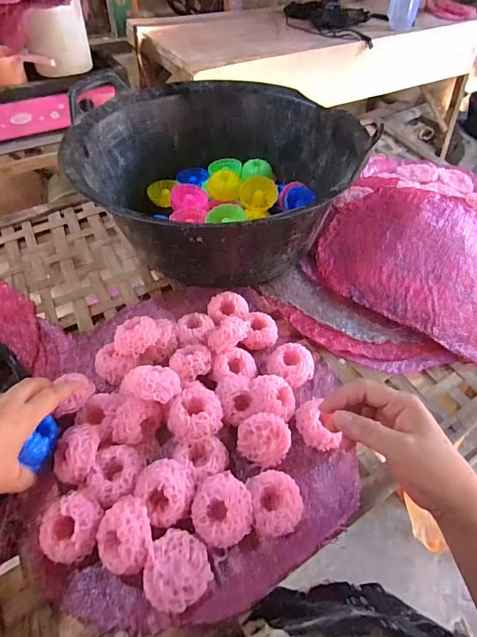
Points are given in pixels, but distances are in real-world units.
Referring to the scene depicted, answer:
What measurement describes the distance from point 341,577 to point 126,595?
1.05 m

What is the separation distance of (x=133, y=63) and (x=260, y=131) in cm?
143.6

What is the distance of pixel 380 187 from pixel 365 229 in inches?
5.33

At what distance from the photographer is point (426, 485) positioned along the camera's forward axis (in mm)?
305

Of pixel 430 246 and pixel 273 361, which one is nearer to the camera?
pixel 273 361

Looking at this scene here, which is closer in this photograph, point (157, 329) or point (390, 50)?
point (157, 329)

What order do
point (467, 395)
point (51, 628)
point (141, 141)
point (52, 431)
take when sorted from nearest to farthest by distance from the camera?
1. point (51, 628)
2. point (52, 431)
3. point (467, 395)
4. point (141, 141)

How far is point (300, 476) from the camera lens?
41.2 cm

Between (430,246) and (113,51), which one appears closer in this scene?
(430,246)

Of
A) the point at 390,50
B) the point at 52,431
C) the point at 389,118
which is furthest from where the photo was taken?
the point at 389,118

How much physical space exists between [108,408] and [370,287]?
0.37 m

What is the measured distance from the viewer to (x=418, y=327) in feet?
1.68

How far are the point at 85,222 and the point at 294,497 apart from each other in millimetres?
547

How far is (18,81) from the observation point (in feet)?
4.30

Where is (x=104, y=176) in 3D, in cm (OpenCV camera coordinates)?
(-20.1, -21.7, 59.2)

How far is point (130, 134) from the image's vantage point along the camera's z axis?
2.092 feet

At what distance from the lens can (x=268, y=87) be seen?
2.170 ft

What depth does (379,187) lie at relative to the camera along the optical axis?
0.69 metres

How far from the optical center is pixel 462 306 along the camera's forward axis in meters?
0.53

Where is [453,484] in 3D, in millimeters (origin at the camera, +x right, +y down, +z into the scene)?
(160, 121, 305)

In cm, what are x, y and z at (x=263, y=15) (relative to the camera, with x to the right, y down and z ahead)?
(11.1, -134.6, 161.0)

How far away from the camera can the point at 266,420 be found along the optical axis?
40.2 centimetres

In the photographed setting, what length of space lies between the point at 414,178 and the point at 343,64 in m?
1.17
